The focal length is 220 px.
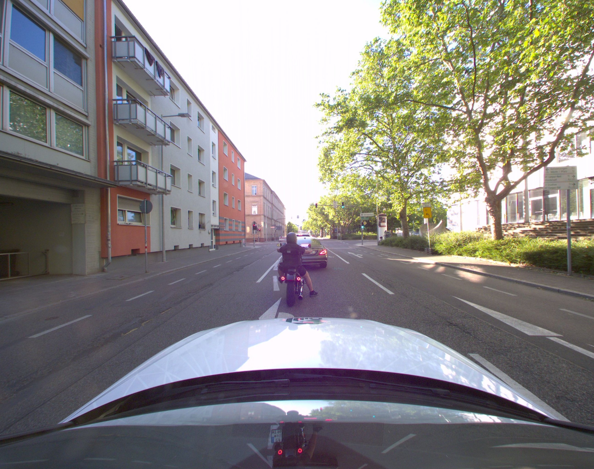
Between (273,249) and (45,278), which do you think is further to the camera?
(273,249)

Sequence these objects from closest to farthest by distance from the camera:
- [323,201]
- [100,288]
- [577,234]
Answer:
[100,288], [577,234], [323,201]

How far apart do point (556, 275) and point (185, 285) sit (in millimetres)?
12050

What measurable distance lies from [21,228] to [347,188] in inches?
908

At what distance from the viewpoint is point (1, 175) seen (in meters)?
6.60

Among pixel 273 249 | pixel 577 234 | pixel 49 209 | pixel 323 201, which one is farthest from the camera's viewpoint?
pixel 323 201

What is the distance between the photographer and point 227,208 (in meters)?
24.7

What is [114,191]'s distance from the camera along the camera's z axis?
32.8 feet

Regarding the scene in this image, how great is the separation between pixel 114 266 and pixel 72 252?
153cm

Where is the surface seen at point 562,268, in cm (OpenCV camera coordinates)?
(899, 121, 763)

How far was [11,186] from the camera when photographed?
7.04 m

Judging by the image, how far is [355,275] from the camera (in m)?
8.12

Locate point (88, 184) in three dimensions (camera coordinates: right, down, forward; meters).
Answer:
(-8.18, -1.86, 8.56)

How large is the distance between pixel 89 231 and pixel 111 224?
936mm

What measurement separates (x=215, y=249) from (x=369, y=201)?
124ft

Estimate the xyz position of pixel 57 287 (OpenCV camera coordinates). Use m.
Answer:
(-7.75, 1.69, 7.06)

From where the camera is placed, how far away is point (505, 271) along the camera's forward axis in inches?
325

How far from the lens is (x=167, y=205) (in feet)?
45.7

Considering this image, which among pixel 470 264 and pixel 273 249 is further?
pixel 273 249

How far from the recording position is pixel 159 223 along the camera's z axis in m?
13.1

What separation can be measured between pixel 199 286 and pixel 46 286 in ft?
16.1

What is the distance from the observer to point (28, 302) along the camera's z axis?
5.55 m
